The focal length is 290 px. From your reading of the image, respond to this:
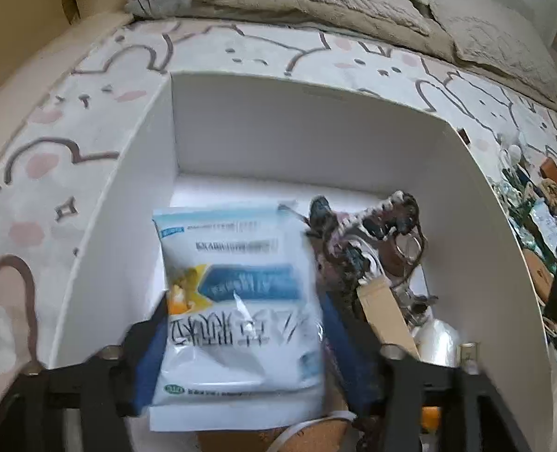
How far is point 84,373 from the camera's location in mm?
58

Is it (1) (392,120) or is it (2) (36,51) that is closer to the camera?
(1) (392,120)

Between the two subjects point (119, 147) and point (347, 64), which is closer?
point (119, 147)

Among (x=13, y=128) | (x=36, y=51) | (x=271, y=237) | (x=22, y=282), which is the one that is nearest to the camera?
(x=271, y=237)

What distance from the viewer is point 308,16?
585 millimetres

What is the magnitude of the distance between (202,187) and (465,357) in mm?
283

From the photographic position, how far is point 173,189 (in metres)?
0.26

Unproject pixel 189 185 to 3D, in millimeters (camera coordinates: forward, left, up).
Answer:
(273, 88, 40)

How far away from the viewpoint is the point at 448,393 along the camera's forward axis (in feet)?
0.20

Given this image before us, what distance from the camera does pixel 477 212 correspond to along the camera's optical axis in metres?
0.20

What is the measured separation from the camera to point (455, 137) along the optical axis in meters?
0.22

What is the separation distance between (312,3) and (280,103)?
0.58m

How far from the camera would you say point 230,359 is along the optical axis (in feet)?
0.28

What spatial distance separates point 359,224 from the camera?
0.26 metres

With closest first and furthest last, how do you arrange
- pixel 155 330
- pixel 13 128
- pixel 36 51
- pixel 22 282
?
1. pixel 155 330
2. pixel 22 282
3. pixel 13 128
4. pixel 36 51

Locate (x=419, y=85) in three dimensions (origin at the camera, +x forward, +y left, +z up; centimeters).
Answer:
(49.8, -30.4, 29.1)

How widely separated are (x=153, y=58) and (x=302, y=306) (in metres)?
0.53

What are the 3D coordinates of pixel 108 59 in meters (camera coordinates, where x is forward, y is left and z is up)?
(0.402, 0.311, 0.319)

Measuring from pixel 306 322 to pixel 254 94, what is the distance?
0.19 meters

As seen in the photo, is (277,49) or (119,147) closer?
(119,147)

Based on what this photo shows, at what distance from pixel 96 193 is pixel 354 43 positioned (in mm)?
645

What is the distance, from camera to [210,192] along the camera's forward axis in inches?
10.73

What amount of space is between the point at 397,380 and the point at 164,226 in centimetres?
10.1
